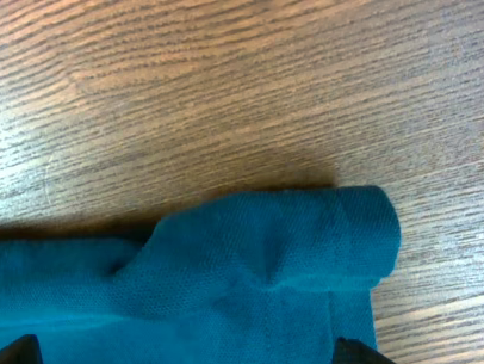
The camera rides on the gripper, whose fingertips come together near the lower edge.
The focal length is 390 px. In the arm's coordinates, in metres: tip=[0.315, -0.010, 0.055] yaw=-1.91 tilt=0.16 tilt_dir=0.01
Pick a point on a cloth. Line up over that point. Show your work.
Cloth: pixel (197, 296)
Where the gripper would land: (201, 290)
Error right in the image ≈ -0.001 m
Error up in the image ≈ -0.003 m
Image right, in the arm's axes = (cos(yaw), sin(yaw)) = (cos(-1.91), sin(-1.91)) = (-0.333, -0.943)
Image up, in the arm's axes = (-sin(yaw), cos(yaw)) = (0.943, -0.333)
Move = error right × image right + error up × image up = -0.001 × (-0.333, -0.943) + (-0.003) × (0.943, -0.333) = (-0.002, 0.002) m
Goal = tip + move = (0.315, -0.010) + (-0.002, 0.002) = (0.313, -0.008) m
Distance to move = √((-0.002)² + 0.002²) = 0.003 m
Lined up before moving (within 0.02 m)? 0.003 < 0.02, so yes
